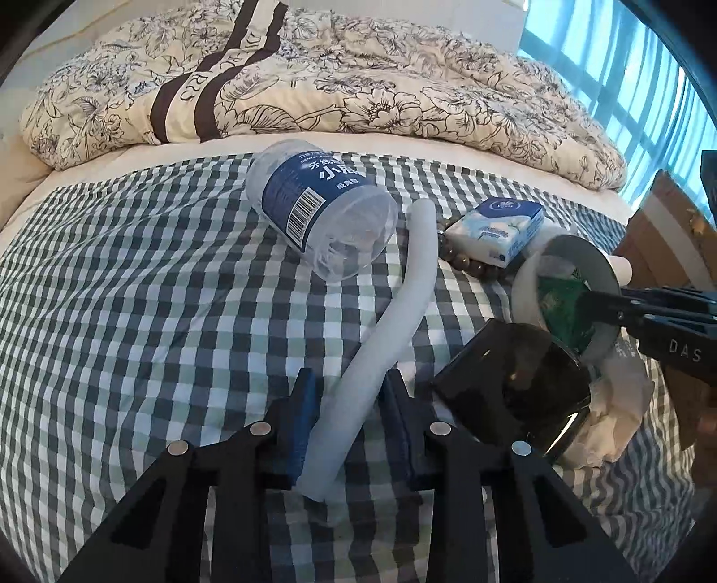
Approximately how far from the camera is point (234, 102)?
28.3 cm

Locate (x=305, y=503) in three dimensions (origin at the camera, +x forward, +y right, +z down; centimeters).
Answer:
(8.8, -1.7, 7.7)

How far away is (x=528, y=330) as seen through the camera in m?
0.105

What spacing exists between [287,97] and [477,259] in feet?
1.056

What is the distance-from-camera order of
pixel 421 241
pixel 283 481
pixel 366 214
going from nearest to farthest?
pixel 283 481 → pixel 366 214 → pixel 421 241

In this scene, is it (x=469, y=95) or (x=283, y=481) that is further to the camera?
(x=469, y=95)

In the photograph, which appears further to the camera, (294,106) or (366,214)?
(294,106)

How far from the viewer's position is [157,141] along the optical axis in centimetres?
30.4

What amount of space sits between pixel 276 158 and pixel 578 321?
226mm

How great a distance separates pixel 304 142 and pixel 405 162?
14.1 cm

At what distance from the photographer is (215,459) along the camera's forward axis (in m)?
0.064

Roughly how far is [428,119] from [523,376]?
36.7cm

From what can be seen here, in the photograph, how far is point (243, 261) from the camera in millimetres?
162

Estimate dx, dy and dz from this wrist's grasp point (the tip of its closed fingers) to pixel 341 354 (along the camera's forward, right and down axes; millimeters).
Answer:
(2, -3, -12)

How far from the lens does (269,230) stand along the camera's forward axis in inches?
7.20

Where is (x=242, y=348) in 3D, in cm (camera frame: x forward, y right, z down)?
(12.9, -5.2, 2.0)

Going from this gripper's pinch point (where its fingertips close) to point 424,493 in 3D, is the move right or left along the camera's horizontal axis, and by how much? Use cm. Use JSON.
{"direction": "right", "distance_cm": 3.1}

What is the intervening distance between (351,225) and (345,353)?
2.50 inches

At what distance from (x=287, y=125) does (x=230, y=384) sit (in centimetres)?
34.9

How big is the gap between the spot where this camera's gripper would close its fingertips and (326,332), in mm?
26

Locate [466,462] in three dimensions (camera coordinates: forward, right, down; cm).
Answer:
(6.1, 3.2, 4.2)

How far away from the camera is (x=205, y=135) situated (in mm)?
310

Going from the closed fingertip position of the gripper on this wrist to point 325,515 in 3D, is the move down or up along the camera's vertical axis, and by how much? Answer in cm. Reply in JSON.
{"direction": "down", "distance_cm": 4.7}

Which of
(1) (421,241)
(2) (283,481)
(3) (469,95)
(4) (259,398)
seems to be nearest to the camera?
(2) (283,481)

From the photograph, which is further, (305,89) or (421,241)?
(305,89)

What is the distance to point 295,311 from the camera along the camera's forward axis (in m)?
0.145

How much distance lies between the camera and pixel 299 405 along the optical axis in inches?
3.57
